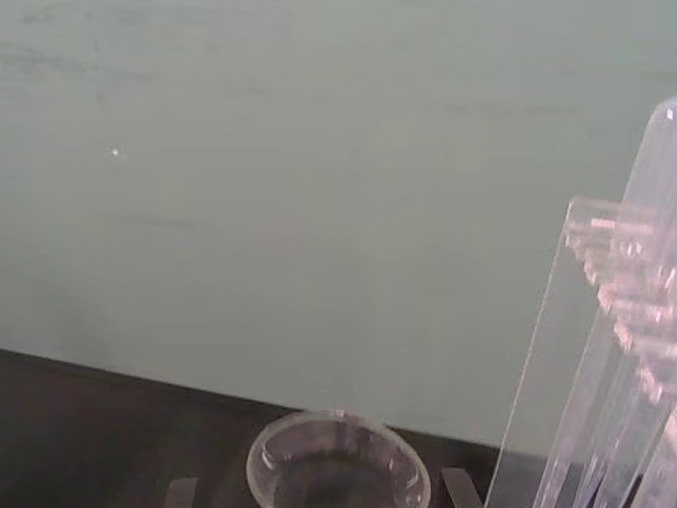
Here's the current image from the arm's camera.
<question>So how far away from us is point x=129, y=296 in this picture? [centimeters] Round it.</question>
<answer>83 cm</answer>
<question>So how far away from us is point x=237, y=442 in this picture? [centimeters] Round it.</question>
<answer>36 cm</answer>
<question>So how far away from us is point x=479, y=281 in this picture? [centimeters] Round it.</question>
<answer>73 cm</answer>
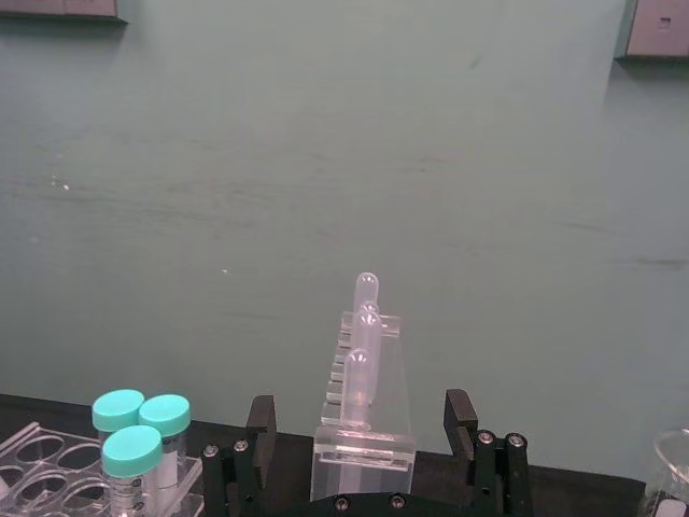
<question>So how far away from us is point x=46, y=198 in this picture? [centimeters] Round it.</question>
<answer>81 cm</answer>
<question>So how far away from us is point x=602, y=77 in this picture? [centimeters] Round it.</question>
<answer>66 cm</answer>
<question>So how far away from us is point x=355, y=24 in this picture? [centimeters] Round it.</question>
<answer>67 cm</answer>
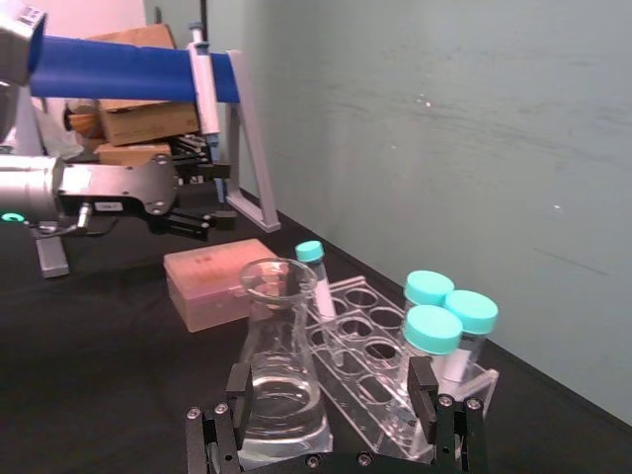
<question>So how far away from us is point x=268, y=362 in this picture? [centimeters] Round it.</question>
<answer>23 cm</answer>
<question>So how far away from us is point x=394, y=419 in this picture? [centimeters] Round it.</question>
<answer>27 cm</answer>
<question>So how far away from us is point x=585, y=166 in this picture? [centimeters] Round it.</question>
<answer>62 cm</answer>
